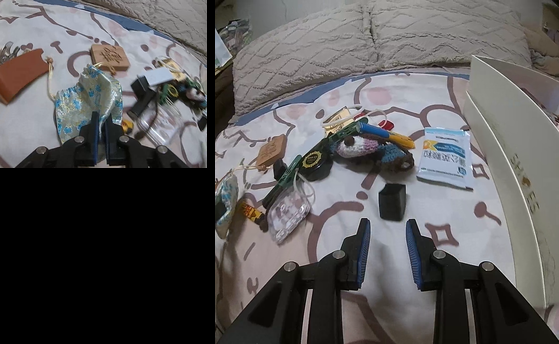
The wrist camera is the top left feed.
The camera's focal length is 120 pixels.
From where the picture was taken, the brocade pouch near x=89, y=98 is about 13.0 centimeters away.
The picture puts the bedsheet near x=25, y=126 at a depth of 12.3 centimeters.
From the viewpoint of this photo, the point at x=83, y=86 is 14.1 centimeters away.
